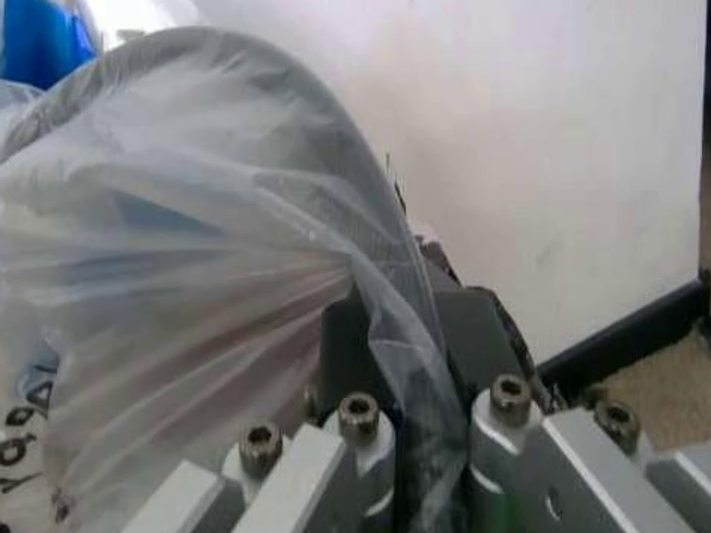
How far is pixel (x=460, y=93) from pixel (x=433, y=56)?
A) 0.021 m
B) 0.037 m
B)

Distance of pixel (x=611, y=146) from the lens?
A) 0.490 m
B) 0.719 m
A)

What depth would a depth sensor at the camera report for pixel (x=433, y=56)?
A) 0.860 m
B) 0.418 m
B)

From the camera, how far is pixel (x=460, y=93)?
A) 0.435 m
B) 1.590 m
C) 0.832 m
A)

